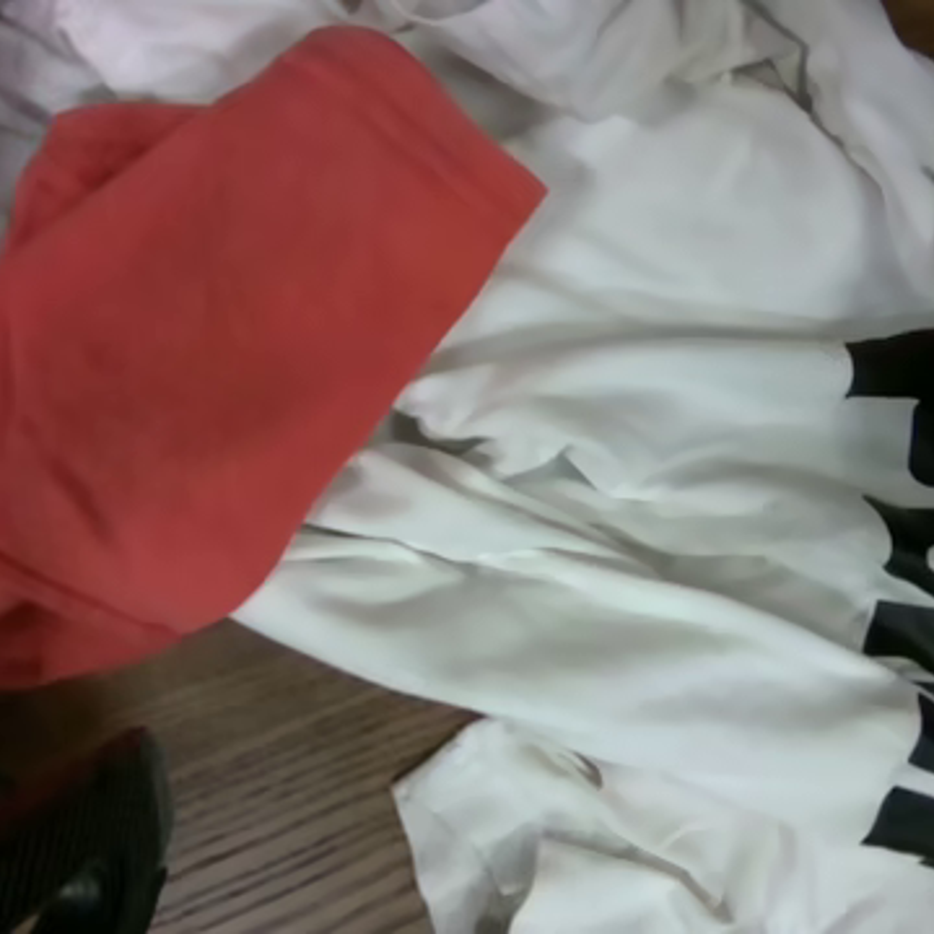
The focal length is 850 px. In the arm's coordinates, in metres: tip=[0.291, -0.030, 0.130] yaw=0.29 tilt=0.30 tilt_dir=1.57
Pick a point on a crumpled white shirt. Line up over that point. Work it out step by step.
Crumpled white shirt: pixel (753, 444)
Going straight down, the gripper lands at: (547, 534)
Error right in the image ≈ 0.054 m
Error up in the image ≈ 0.023 m
Image right, in the arm's axes = (cos(yaw), sin(yaw)) = (cos(0.29), sin(0.29)) = (0.958, 0.286)
Image up, in the arm's axes = (-sin(yaw), cos(yaw)) = (-0.286, 0.958)
Move = error right × image right + error up × image up = 0.054 × (0.958, 0.286) + 0.023 × (-0.286, 0.958) = (0.045, 0.037) m
Goal = tip + move = (0.291, -0.030) + (0.045, 0.037) = (0.336, 0.007) m
Length of the move = √(0.045² + 0.037²) = 0.058 m
Lined up to begin with (within 0.02 m)? 0.058 ≥ 0.02, so no
